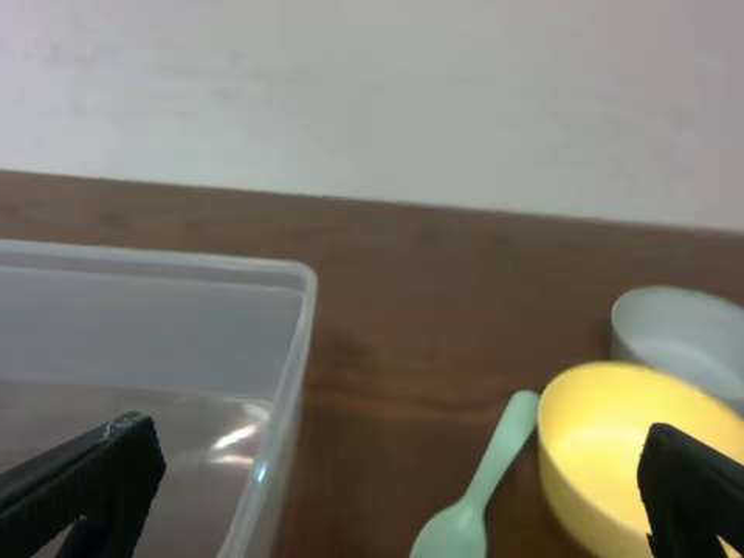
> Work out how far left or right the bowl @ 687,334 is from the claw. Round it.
Right by 9 in
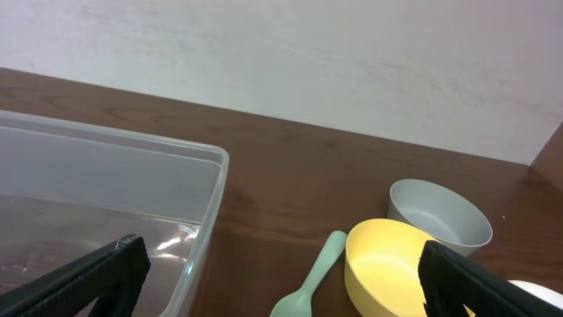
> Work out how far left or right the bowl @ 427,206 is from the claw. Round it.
Right by 8 in
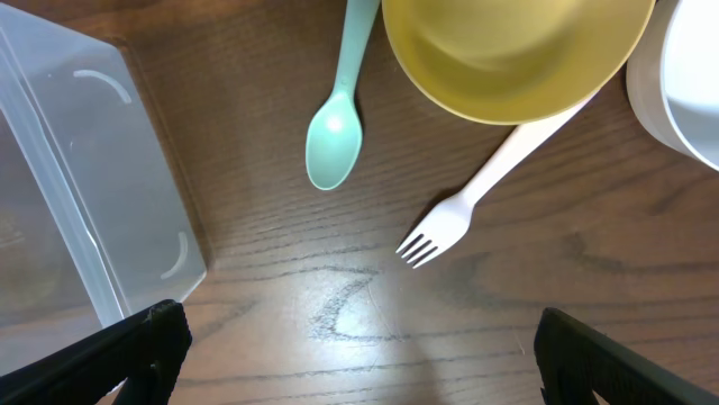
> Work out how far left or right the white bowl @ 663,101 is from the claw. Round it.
Right by 6 in
